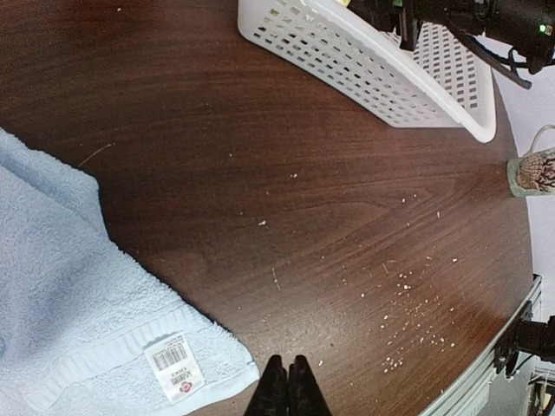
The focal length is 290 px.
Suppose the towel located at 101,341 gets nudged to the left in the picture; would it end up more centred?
No
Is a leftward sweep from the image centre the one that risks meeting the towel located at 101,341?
Yes
